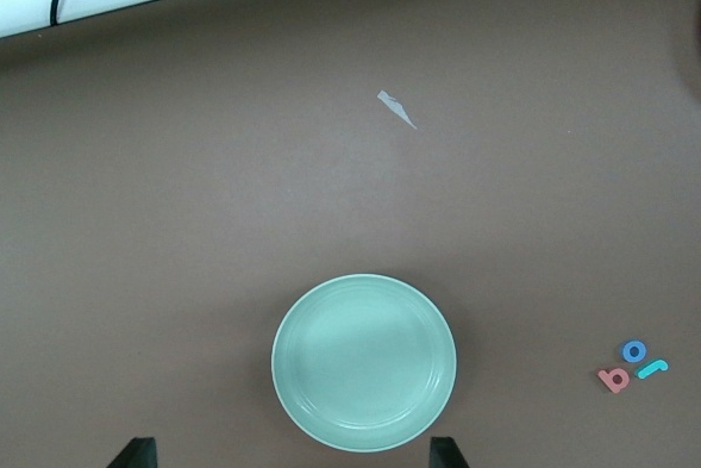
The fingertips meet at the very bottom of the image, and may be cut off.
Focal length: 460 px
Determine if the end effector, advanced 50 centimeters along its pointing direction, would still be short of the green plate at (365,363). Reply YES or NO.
NO.
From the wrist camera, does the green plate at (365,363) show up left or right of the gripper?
Right, as far as I can tell.
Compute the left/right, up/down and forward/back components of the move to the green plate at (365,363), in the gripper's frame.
Go 5.7 centimeters to the right, 7.0 centimeters down and 34.8 centimeters forward.
